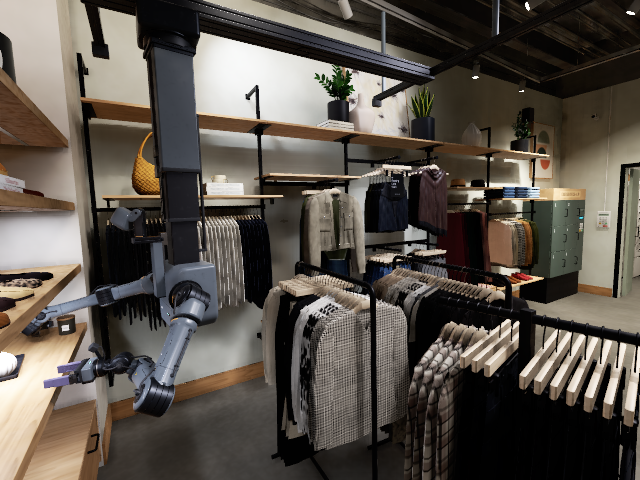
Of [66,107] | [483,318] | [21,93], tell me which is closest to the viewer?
[21,93]

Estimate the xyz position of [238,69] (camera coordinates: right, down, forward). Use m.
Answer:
(-0.707, -1.479, 2.720)

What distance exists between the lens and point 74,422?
5.680 ft

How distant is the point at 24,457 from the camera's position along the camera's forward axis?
2.765ft

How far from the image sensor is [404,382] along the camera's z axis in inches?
59.39

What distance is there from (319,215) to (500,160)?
145.09 inches

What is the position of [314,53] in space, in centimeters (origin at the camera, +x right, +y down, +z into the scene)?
(-2.9, -98.0, 164.8)

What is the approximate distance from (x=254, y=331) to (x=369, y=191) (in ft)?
5.678

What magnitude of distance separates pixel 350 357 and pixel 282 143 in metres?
2.213

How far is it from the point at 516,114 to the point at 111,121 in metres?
5.383

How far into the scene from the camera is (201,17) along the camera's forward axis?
131.7cm

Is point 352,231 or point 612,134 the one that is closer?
point 352,231

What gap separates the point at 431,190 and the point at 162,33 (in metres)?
2.618

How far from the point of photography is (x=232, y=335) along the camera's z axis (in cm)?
285.9

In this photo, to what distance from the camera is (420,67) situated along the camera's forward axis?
1.967 m

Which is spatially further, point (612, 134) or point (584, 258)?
point (584, 258)

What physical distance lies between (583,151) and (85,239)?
23.205 feet

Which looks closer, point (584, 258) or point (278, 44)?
point (278, 44)

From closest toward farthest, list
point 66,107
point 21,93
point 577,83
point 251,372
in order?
point 21,93
point 66,107
point 251,372
point 577,83

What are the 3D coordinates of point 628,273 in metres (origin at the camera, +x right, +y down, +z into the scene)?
(5.170, 0.561, 5.253)

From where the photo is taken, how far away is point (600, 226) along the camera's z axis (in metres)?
5.236

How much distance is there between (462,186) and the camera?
12.471 ft

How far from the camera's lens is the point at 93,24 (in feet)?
4.518
